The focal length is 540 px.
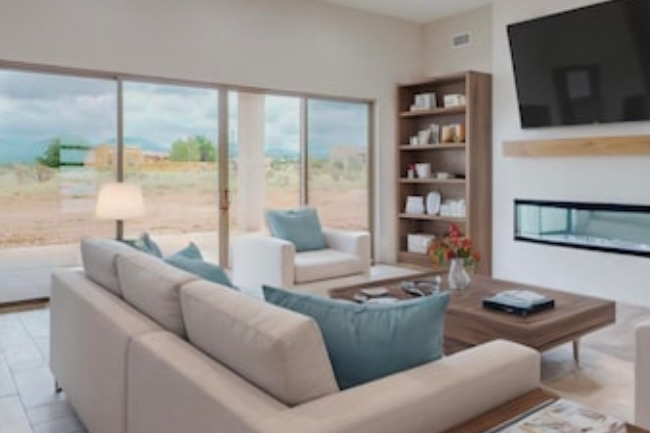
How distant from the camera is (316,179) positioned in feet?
21.8

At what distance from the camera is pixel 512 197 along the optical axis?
18.0ft

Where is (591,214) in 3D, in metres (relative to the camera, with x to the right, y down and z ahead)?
(2.49, -0.02, 4.74)

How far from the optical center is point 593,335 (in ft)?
12.0

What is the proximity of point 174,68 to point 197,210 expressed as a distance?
1450 mm

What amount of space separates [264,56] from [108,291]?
392 cm

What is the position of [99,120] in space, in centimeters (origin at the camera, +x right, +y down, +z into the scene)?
(-204, -92, 532)

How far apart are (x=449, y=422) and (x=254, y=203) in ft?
16.2

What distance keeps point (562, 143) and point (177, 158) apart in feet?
12.5

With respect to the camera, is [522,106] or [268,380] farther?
[522,106]

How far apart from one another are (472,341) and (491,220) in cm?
325

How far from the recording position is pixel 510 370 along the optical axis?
1.62 m

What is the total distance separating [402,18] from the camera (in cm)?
687

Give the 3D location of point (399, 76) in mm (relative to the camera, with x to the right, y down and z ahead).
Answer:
(1002, -1866, 6944)

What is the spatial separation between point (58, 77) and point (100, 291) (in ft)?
10.6

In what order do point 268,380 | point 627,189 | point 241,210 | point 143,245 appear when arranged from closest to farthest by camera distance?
point 268,380 < point 143,245 < point 627,189 < point 241,210

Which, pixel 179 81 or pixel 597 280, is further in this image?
pixel 179 81

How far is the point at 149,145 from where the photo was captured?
18.2 ft

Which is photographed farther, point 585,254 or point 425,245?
point 425,245

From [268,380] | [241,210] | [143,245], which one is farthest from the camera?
[241,210]

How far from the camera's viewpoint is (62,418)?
295 centimetres

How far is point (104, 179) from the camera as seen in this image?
540 centimetres

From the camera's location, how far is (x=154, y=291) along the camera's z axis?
2.12 metres
